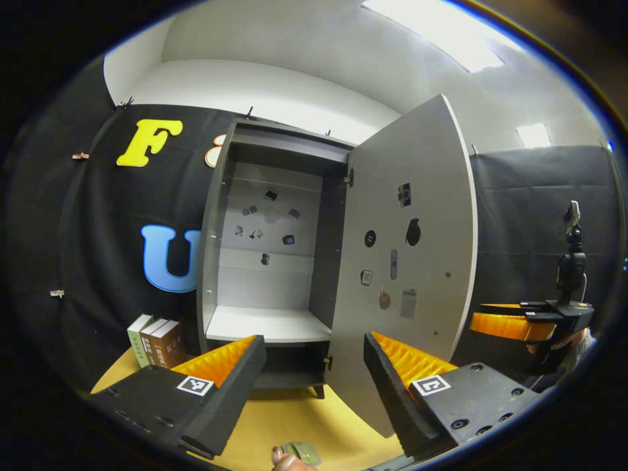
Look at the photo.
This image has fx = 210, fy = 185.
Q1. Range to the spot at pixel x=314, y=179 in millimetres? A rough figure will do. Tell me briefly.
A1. Depth: 856 millimetres.

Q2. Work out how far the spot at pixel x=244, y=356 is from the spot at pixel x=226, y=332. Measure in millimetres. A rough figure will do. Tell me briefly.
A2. About 435 millimetres.

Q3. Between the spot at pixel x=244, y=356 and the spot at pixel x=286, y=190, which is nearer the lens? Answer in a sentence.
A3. The spot at pixel x=244, y=356 sits closer.

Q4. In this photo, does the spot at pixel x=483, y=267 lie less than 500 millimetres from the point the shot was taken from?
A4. No

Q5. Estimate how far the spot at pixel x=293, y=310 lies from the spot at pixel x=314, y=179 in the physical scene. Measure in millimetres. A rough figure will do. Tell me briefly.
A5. Around 616 millimetres, point to point.

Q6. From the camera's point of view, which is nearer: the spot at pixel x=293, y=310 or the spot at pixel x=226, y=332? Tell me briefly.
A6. Closer: the spot at pixel x=226, y=332

